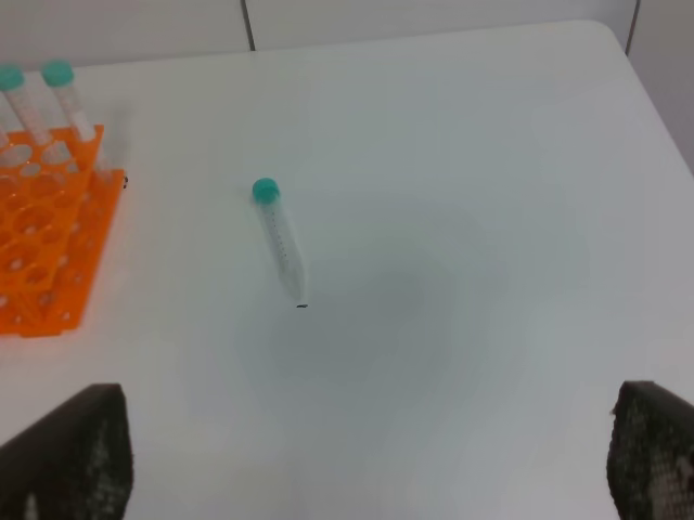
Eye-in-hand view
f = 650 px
End effector frame, image vertical: up or down toward the test tube at (59, 76)? Answer: up
Where does the test tube at (59, 76) sit laterally compared with the fingertips, in centimetres? A rough figure will do. Number only. Count right as positive. Answer: -21
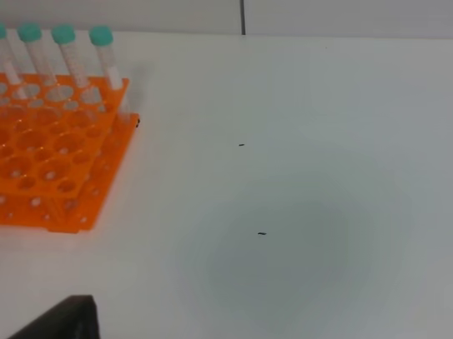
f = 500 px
End effector frame, image vertical: up or down toward the test tube at (101, 35)? Answer: up
Where does the test tube at (101, 35) sit laterally compared with the fingertips, in centimetres? A rough figure will do. Number only. Positive means right. Answer: -16
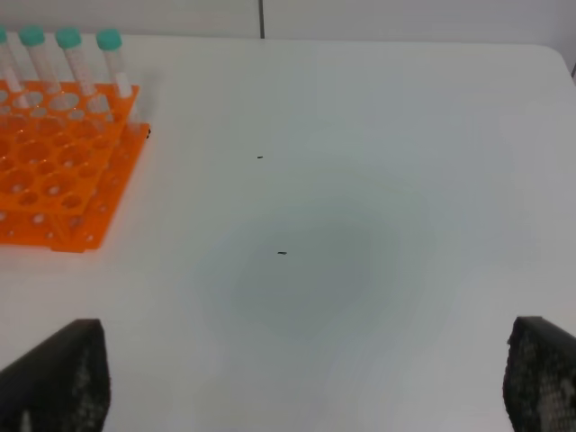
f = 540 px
End effector frame, image vertical: up or down toward the test tube at (68, 40)? Answer: up
Where does the test tube at (68, 40) sit laterally compared with the fingertips, in centimetres? A rough figure will do. Number only. Use signs: + is right. Answer: -19
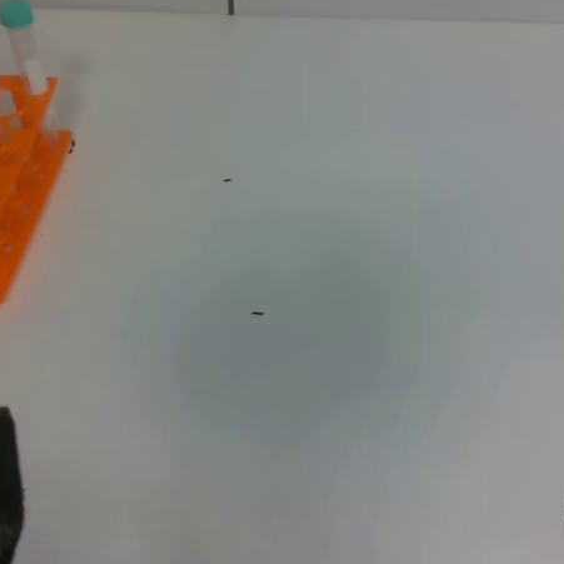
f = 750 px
End effector frame, image vertical: up or down toward the test tube at (15, 13)? Answer: up
Where does the test tube at (15, 13) sit laterally compared with the fingertips, in centimetres? A rough figure will do. Number only. Count right as positive. Answer: -16
